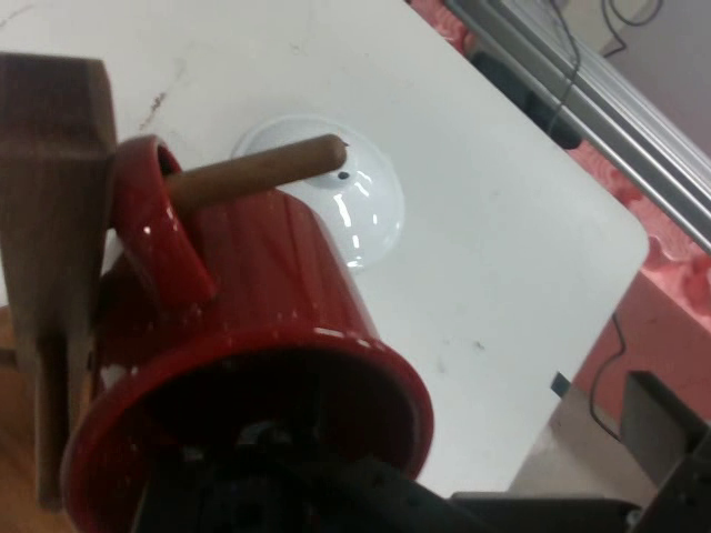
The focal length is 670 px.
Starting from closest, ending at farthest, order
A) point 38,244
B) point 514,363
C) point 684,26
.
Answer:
point 38,244, point 514,363, point 684,26

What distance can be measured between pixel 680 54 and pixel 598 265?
0.42 metres

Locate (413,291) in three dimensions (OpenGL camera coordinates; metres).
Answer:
(0.044, -0.020, -0.517)

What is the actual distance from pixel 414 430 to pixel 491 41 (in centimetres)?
72.2

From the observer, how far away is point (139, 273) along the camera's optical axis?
0.17 meters

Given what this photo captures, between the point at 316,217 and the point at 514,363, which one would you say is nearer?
the point at 316,217

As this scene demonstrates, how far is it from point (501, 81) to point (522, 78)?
0.212 feet

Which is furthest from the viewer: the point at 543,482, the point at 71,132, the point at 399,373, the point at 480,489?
the point at 543,482

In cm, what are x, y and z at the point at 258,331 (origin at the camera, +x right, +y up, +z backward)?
(-2.3, -1.6, -15.9)

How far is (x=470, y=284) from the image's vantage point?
539 millimetres

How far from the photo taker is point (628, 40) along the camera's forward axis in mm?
879

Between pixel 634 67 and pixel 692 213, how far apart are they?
218 millimetres

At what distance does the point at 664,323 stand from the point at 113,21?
2.858 ft

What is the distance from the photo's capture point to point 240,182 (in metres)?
0.16

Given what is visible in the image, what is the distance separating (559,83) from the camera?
80.7 centimetres

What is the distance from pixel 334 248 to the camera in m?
0.23

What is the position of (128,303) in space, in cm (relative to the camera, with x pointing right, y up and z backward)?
(-6.3, -1.0, -18.6)

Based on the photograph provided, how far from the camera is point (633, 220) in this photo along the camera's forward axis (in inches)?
25.28

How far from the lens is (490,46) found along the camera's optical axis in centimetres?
83.3

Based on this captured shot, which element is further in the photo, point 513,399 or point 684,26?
point 684,26

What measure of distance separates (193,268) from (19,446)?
266 millimetres

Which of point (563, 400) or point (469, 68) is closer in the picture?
point (469, 68)

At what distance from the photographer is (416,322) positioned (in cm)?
50.6
